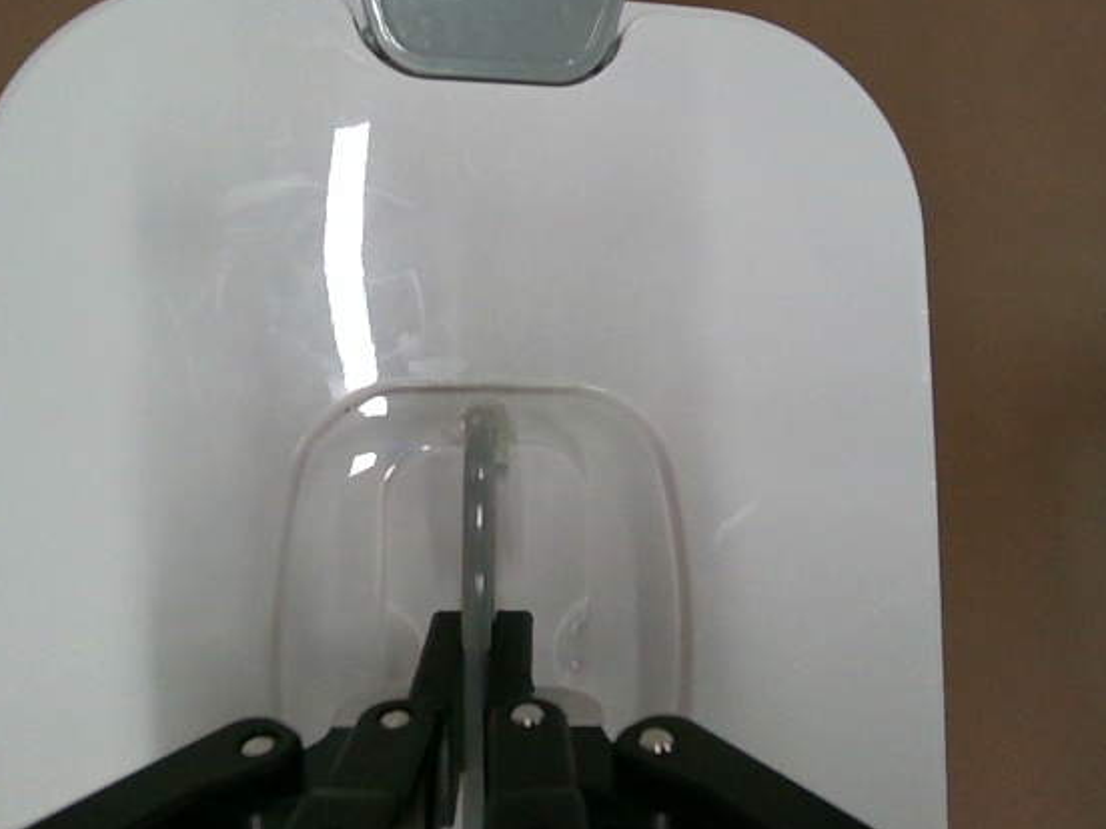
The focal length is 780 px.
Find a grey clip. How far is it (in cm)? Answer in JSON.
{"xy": [447, 17], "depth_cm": 18.6}
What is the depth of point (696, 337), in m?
0.193
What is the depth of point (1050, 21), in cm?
45.7
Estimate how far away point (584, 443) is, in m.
0.194
